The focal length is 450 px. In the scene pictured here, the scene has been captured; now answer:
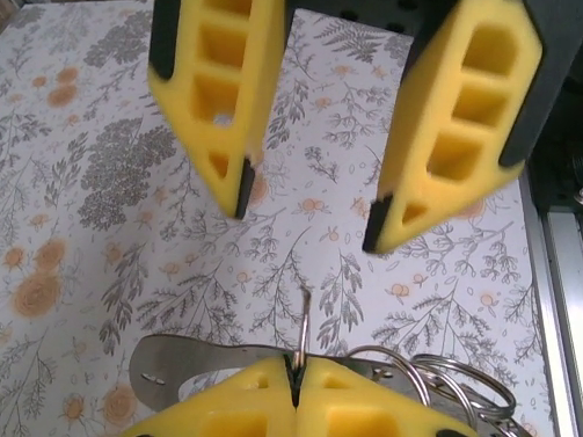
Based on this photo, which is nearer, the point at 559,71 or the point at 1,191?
the point at 559,71

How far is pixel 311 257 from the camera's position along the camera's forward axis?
399mm

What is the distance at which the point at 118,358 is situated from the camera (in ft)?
1.211

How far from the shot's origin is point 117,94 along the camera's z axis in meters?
0.559

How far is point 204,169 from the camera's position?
105 millimetres

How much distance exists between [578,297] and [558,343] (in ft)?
0.145

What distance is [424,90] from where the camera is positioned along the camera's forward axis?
0.342 feet

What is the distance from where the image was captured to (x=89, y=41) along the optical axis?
63.3cm

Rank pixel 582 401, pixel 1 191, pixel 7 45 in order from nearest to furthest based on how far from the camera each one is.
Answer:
pixel 582 401, pixel 1 191, pixel 7 45

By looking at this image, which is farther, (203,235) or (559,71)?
(203,235)

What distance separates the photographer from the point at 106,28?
0.645 meters

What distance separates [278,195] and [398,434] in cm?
38.1

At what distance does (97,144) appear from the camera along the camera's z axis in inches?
20.25

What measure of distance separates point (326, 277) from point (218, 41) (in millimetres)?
303

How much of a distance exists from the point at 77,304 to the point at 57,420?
0.098 metres

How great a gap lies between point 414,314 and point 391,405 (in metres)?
0.303

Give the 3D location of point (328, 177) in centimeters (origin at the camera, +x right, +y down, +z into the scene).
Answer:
(3.6, -4.0, 44.6)

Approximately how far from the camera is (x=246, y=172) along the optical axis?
0.110m

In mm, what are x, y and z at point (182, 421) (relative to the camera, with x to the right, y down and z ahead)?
(-16, 31, 68)

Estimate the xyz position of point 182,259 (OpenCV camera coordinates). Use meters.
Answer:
(-0.100, 0.037, 0.415)

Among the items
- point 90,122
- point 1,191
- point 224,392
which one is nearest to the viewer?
point 224,392

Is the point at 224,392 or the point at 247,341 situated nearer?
the point at 224,392

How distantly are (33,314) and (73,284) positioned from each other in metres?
0.042
